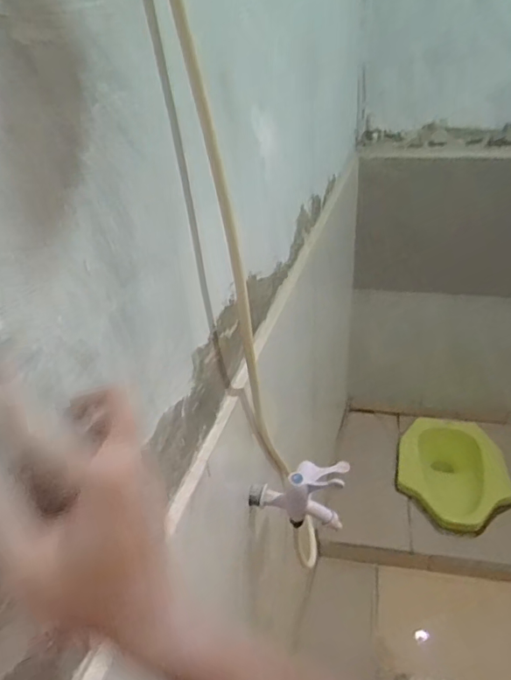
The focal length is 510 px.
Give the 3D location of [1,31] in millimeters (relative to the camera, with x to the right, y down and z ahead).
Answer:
(-132, -161, 264)

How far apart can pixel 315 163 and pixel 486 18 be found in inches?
24.41

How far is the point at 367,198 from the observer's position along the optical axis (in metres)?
1.568

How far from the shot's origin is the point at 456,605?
165.5 centimetres

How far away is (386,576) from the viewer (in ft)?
5.223

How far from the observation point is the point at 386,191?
1.627 meters

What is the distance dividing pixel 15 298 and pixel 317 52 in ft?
2.383

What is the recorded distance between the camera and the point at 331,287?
5.951 ft

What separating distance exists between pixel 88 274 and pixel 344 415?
1.562m

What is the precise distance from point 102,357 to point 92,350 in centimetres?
1.7

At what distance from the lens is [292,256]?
92.5 cm

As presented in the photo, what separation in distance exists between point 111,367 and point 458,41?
4.193 ft

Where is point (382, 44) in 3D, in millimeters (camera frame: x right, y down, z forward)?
(338, -786, 1347)

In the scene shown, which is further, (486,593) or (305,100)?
(486,593)

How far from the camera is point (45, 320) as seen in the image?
32.2 centimetres

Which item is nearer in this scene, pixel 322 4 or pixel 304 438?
pixel 322 4

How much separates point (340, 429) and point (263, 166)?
1.261m

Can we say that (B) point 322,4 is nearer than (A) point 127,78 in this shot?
No

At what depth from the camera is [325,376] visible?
1.334 metres

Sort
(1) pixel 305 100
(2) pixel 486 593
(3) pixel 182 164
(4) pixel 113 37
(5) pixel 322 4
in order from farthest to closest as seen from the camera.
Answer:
(2) pixel 486 593 > (1) pixel 305 100 > (5) pixel 322 4 > (3) pixel 182 164 > (4) pixel 113 37

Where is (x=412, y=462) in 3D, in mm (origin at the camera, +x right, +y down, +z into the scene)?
(561, 439, 1816)

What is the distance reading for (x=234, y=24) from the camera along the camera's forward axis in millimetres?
552

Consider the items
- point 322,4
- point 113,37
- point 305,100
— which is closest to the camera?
point 113,37
